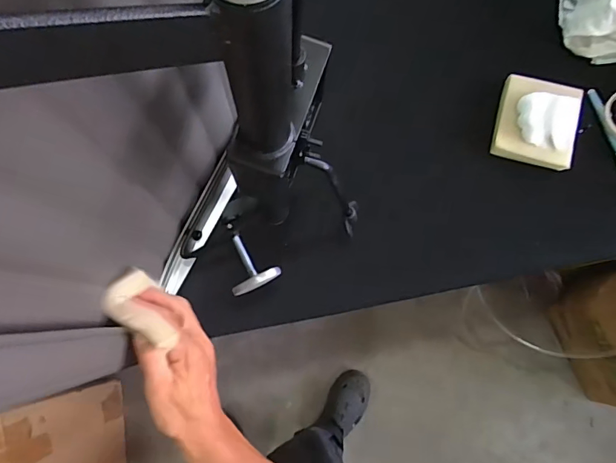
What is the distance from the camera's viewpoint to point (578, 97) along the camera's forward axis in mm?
636

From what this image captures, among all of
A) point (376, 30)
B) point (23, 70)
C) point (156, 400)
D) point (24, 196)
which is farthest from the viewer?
point (376, 30)

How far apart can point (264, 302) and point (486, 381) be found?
0.94 meters

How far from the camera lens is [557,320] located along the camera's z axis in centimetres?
124.6

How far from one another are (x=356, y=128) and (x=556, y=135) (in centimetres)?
34.1

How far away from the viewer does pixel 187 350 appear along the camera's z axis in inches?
16.43

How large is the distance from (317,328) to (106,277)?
99.4 centimetres

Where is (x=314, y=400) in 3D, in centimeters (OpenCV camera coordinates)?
(1.7, 50.0, 130.7)

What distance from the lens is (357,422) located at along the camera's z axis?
124.7cm

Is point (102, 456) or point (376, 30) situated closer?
point (376, 30)

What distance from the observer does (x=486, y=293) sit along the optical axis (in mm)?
1413

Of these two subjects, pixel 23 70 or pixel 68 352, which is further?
pixel 68 352

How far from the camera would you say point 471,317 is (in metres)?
1.27

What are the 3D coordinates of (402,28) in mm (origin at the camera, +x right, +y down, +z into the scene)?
(167, -365, 815)

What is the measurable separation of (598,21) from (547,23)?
9.7 centimetres

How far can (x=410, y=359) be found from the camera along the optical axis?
1.28 metres

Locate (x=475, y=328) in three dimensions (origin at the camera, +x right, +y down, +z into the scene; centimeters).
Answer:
(47.1, 27.6, 127.5)

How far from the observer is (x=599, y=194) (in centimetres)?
63.2

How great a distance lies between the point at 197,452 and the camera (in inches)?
15.87

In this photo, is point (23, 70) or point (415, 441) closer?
point (23, 70)

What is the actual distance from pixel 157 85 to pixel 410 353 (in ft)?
3.69

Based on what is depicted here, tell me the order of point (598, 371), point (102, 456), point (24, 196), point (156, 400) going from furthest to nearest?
point (598, 371)
point (102, 456)
point (156, 400)
point (24, 196)

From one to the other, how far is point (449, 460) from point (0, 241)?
4.272 ft
